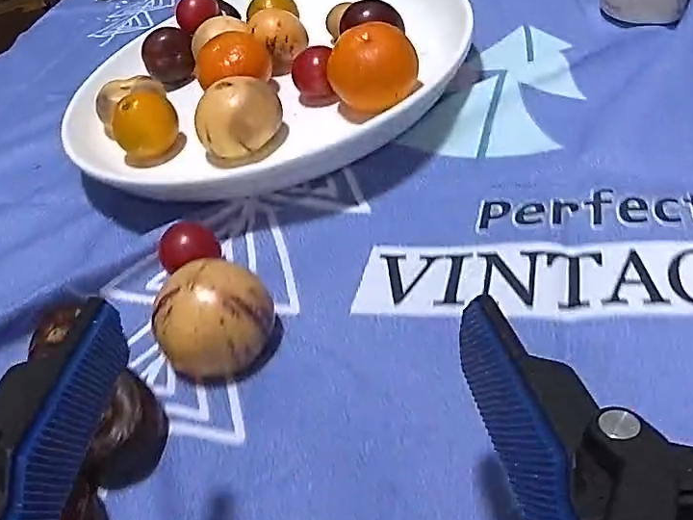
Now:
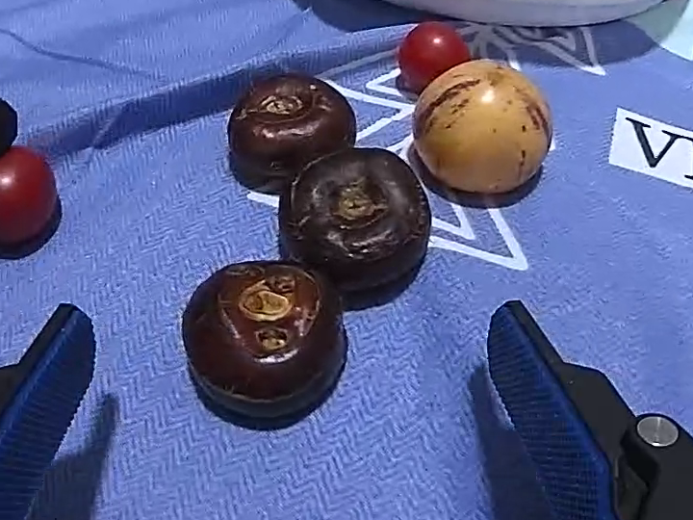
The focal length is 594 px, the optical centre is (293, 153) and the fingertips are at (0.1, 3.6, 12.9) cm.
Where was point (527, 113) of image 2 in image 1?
[224, 306]
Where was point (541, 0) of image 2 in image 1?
[295, 160]
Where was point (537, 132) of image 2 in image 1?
[238, 319]
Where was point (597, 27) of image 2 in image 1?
[360, 163]
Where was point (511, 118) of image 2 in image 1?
[208, 316]
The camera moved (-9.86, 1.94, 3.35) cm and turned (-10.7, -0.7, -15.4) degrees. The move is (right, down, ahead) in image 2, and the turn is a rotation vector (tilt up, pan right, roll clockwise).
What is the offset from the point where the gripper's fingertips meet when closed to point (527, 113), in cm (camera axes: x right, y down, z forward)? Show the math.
Match in image 1: (224, 306)
Lens distortion: small
Without the rotation = (224, 306) rotated by (10.7, 0.7, 15.4) degrees = (211, 171)
Parallax in x = 211 - 527 = -316 px
Pixels from centre = 211 - 293 = -82 px
Depth = (focal length * move right - pixels from centre * move ahead) / parallax = (594 * (-9.86) - (-82) * 3.35) / (-316) = (-5856.84 - (-274.7)) / (-316) = -5582.14 / (-316) = 17.7 cm
Right of the camera ≈ 7.4 cm
Down from the camera ≈ -1.3 cm
From the fingertips = (right, down, depth) - fingertips = (7.4, -1.3, 17.7) - (0.1, 3.6, 12.9) = (7.3, -4.9, 4.8) cm
Between the fingers? no
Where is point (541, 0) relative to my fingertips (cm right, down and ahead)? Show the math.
Match in image 1: (295, 160)
Lens distortion: too large to triangulate
Depth by eye ≈ 21.1 cm
Right of the camera ≈ 9.6 cm
Down from the camera ≈ -6.0 cm
From the fingertips = (right, down, depth) - fingertips = (9.6, -6.0, 21.1) - (0.1, 3.6, 12.9) = (9.5, -9.6, 8.2) cm
Between the fingers? no
